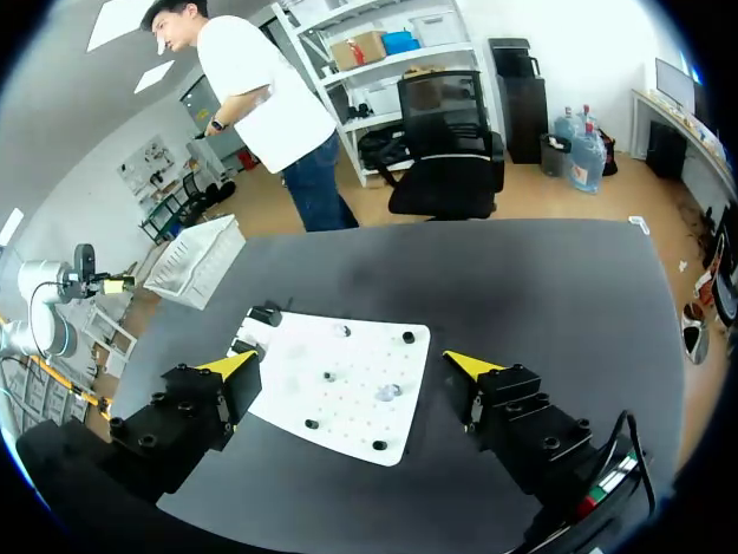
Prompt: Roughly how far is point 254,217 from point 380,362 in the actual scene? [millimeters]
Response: That's roughly 2717 mm.

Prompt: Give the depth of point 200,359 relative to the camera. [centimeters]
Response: Around 37.1 cm.

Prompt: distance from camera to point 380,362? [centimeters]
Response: 26.6 cm.

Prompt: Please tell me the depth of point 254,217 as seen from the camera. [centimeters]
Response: Approximately 253.7 cm.

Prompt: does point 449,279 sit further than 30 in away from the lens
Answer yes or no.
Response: No

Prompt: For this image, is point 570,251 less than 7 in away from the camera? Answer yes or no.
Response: No

